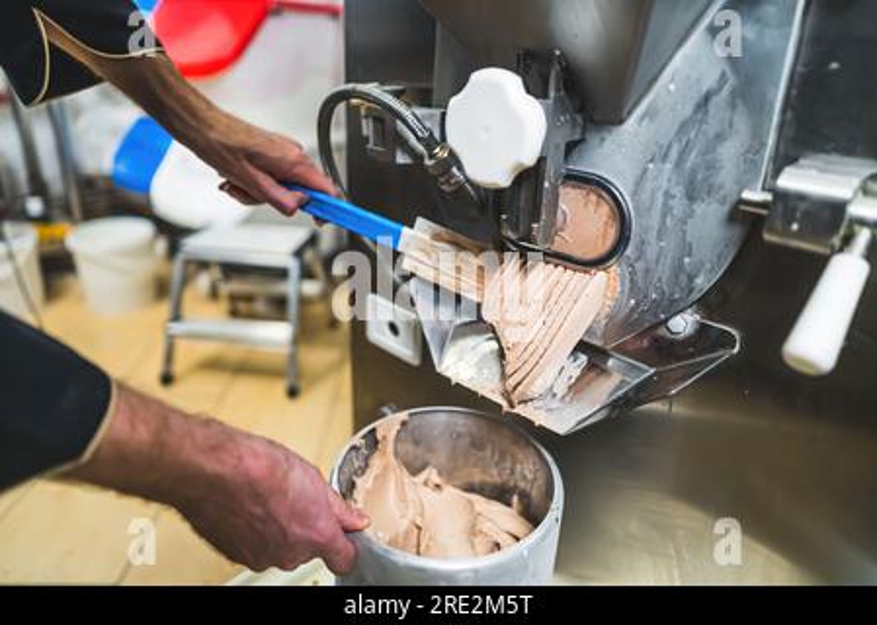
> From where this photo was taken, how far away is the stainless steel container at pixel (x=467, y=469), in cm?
96.5cm
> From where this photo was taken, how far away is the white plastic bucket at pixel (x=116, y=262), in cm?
213.5cm
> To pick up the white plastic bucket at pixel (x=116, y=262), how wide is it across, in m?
0.228m
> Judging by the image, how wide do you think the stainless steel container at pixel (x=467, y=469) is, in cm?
17.5cm
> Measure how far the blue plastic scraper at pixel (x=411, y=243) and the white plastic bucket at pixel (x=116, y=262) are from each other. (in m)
1.513m
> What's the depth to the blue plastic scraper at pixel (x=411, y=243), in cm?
80.7cm
